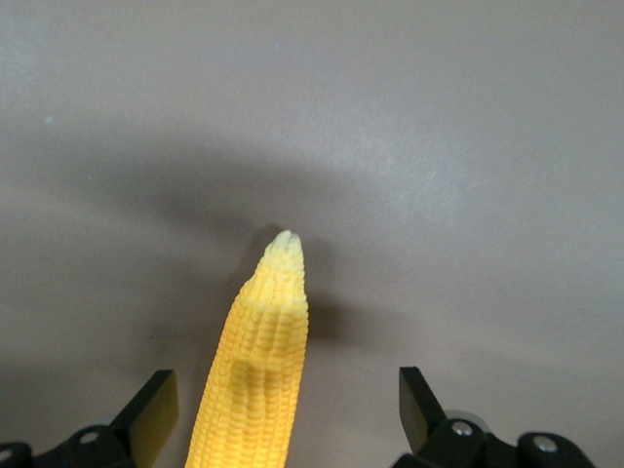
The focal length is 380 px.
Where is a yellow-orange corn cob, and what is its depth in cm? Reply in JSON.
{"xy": [246, 416], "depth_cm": 16.8}
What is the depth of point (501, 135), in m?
0.190
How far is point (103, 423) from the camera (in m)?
0.211
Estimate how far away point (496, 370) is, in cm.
21.1
